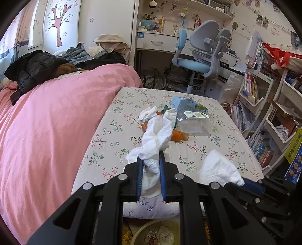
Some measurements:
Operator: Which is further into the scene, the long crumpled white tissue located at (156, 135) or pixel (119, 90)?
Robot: pixel (119, 90)
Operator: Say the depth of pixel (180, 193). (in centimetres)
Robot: 6.4 centimetres
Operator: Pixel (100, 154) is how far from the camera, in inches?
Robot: 9.3 inches
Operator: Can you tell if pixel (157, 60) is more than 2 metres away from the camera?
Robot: no
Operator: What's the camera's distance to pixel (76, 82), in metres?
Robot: 0.413 metres
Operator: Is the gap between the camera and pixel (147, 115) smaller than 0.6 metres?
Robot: yes
